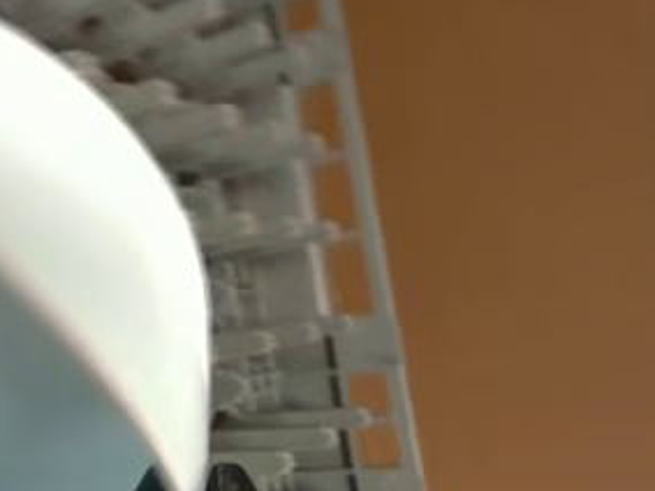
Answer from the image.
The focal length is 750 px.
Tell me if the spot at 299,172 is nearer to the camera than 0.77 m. yes
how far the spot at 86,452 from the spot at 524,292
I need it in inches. 20 in
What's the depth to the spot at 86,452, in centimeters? 13 cm
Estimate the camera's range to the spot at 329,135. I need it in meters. 0.51 m
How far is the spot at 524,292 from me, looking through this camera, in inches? 24 in
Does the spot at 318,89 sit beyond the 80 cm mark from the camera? no
